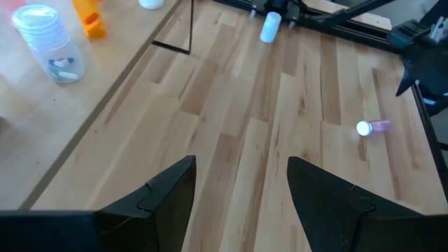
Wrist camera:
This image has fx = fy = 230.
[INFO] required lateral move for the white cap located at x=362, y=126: Right.
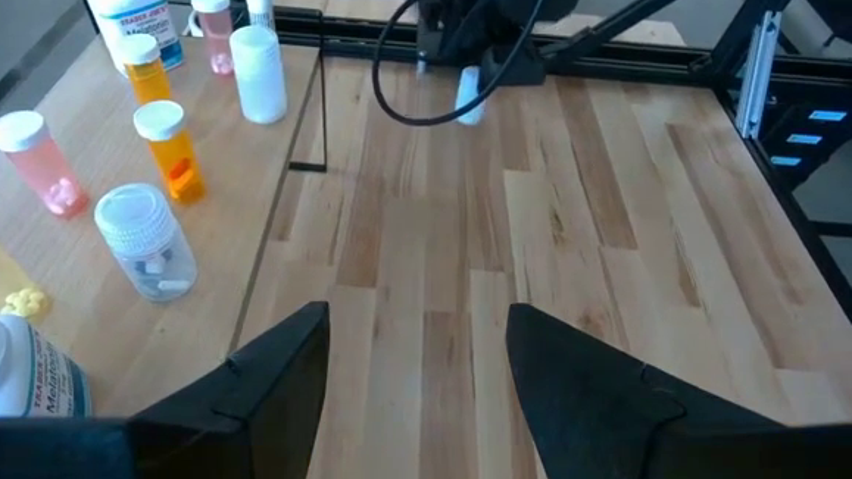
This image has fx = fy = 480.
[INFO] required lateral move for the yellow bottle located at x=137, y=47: Left.
